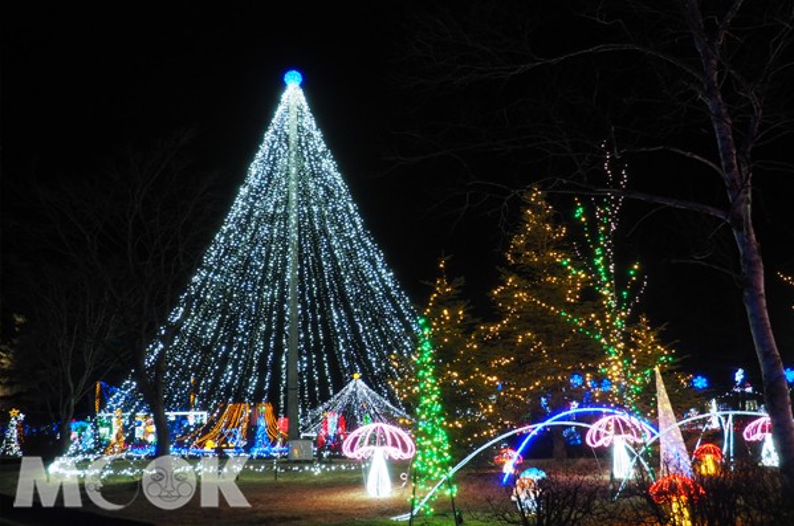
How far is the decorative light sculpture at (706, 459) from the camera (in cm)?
748.0
